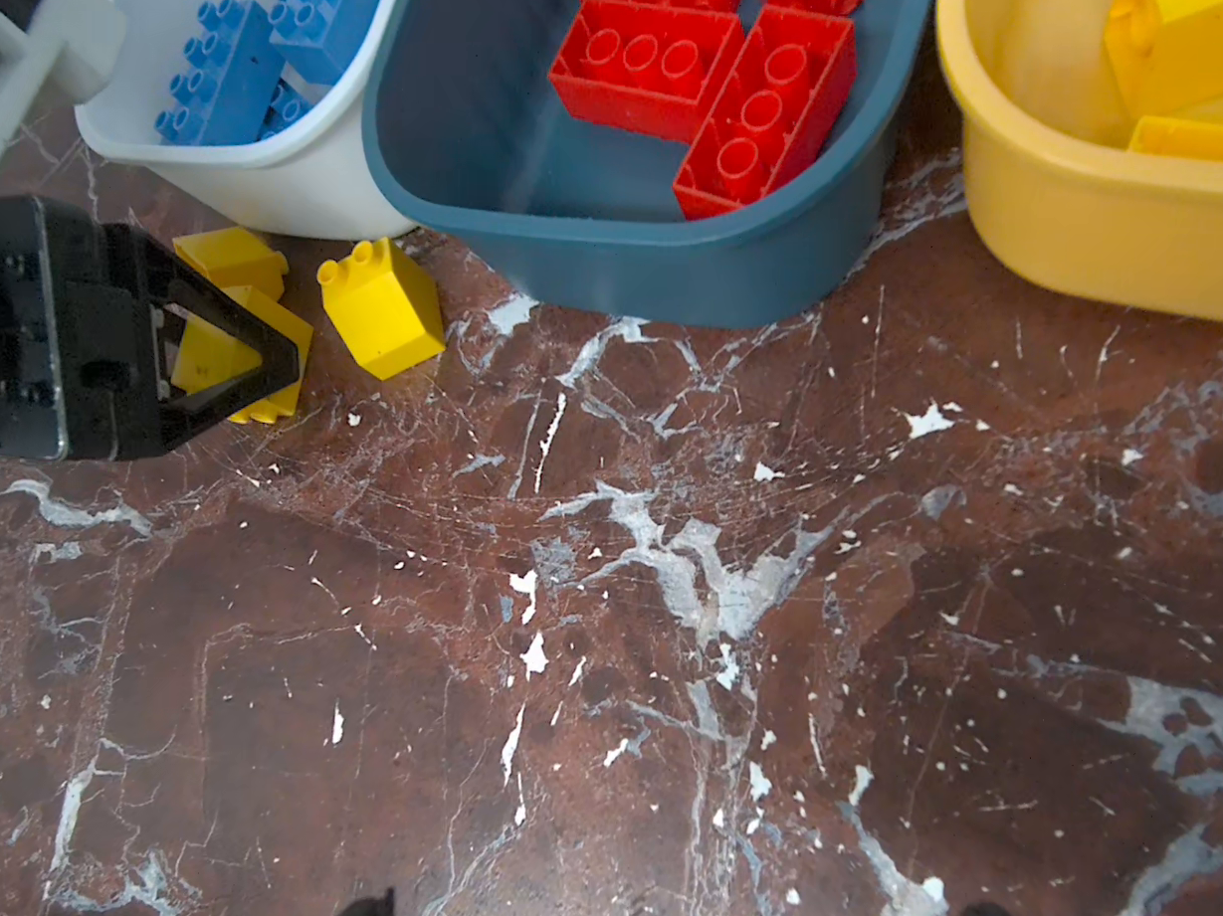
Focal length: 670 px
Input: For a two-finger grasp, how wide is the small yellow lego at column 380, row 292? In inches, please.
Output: The real width of the small yellow lego at column 380, row 292 is roughly 1.5 inches.
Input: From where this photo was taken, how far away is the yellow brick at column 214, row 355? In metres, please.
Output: The depth of the yellow brick at column 214, row 355 is 0.266 metres.
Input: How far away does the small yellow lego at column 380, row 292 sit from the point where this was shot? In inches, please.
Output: From the lens, the small yellow lego at column 380, row 292 is about 9.7 inches away.
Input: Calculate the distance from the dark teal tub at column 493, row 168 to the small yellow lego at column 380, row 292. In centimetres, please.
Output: Straight-line distance, the dark teal tub at column 493, row 168 to the small yellow lego at column 380, row 292: 6.0 centimetres.
